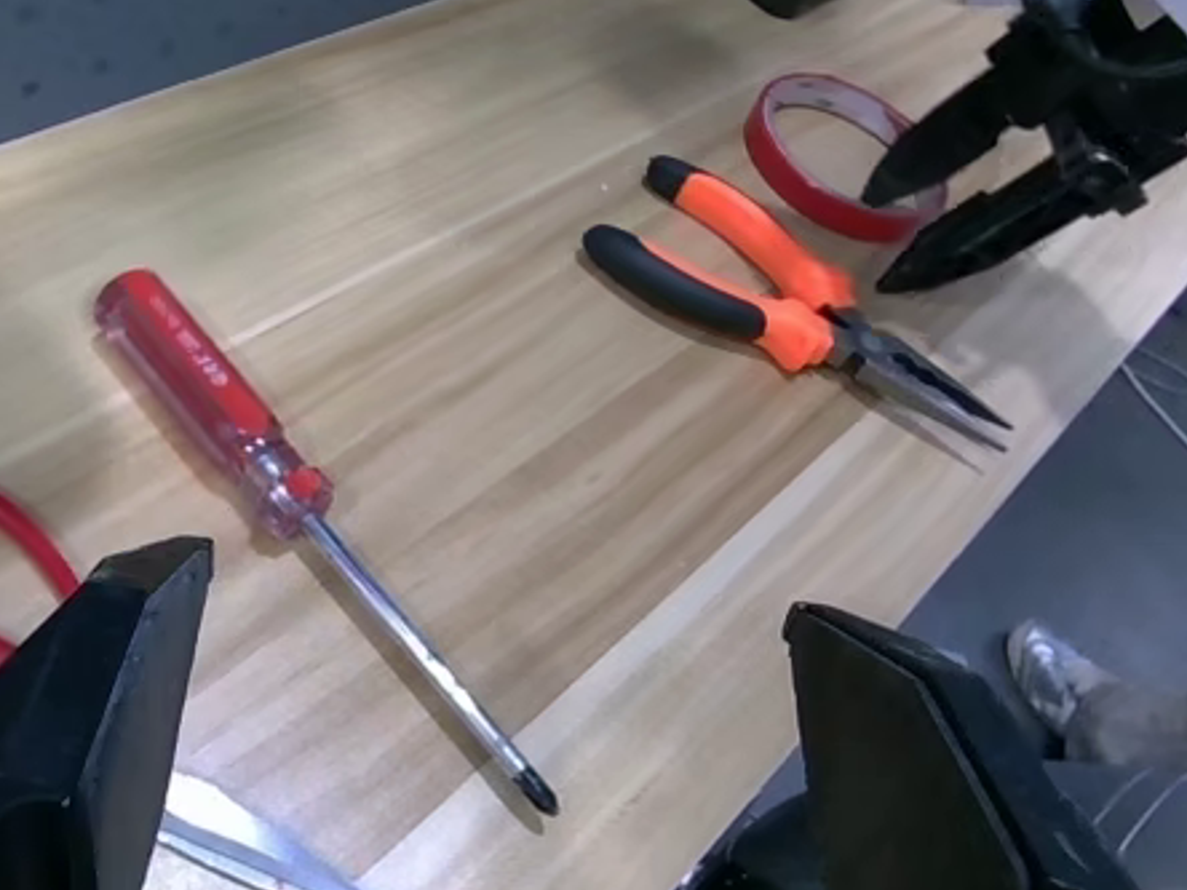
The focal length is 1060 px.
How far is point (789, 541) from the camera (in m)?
0.32
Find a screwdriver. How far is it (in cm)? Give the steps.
Location: (151, 330)
Opposite edges: (110, 282), (555, 812)
Apparent span = sqrt((555 - 110)^2 + (812 - 282)^2) = 692 px
Physical span: about 18.4 cm
Depth = focal length * physical span / apparent span = 1060 * 18.4 / 692 = 28.2 cm
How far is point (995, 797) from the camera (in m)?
0.08
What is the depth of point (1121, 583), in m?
1.18
